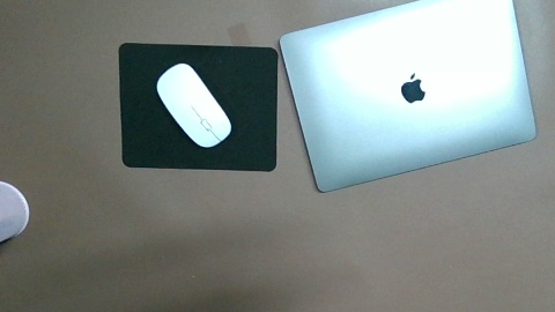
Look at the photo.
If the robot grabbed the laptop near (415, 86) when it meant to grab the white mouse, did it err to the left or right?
Right.
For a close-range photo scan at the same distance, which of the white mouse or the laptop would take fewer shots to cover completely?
The white mouse.
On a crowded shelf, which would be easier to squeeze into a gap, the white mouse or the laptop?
The white mouse.
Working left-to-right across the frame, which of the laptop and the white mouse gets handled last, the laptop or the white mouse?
The laptop.
